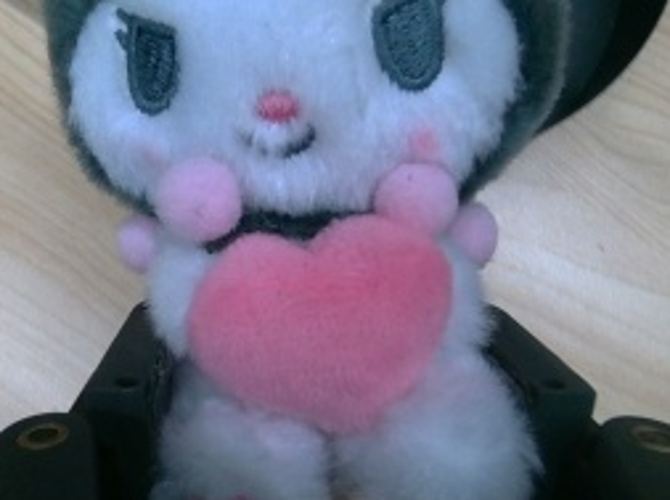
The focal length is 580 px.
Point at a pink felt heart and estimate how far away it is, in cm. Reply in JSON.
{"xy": [316, 316], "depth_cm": 5.7}
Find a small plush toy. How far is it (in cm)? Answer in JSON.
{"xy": [297, 125], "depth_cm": 5.8}
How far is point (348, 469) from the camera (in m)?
0.064
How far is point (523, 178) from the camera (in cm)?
20.4
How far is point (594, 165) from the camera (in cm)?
20.5
